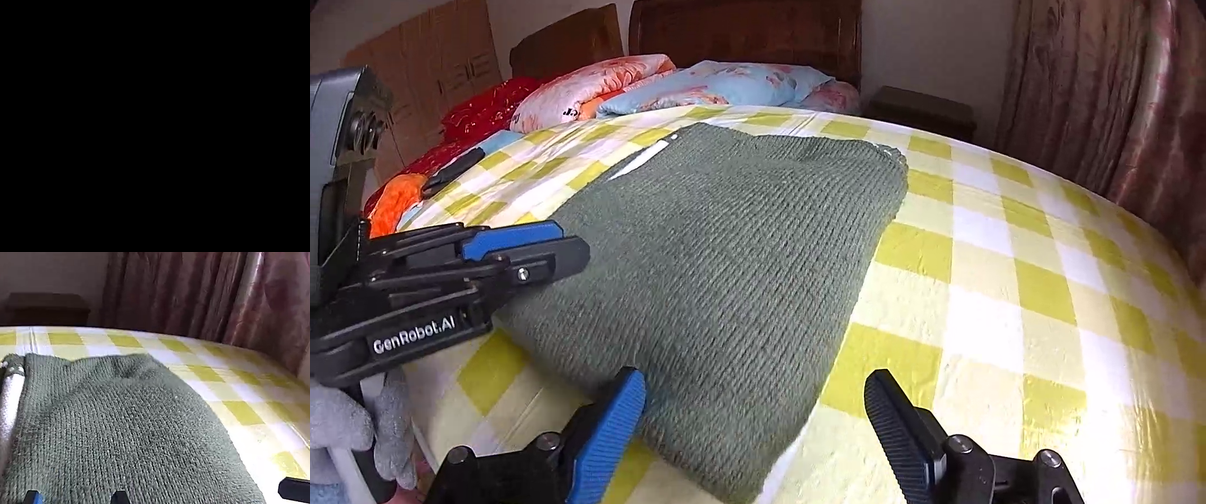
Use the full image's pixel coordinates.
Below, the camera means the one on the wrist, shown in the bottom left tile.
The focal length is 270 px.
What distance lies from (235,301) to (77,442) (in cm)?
65.5

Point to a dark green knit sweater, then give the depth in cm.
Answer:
(102, 436), 16.2 cm

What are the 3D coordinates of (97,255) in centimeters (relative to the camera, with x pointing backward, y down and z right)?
(-167.8, -83.4, -32.9)

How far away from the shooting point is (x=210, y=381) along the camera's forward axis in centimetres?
45.0

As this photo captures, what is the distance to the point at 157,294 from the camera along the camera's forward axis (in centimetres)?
114.8

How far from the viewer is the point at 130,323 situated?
1.407 m

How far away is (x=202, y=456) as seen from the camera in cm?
16.6

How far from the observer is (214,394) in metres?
0.409

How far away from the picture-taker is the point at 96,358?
27.9 cm

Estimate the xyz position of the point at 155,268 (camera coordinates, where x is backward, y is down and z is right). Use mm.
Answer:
(-1168, -496, 30)

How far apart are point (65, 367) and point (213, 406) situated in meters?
0.217

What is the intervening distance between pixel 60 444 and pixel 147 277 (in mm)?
1207

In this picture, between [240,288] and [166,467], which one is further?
[240,288]

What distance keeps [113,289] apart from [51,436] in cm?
156.3

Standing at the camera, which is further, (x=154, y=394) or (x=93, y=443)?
(x=154, y=394)

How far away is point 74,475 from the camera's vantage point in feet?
0.422

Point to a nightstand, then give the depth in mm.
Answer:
(44,307), 1382 mm

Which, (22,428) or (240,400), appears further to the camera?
(240,400)

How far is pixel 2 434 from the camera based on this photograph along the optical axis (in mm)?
143
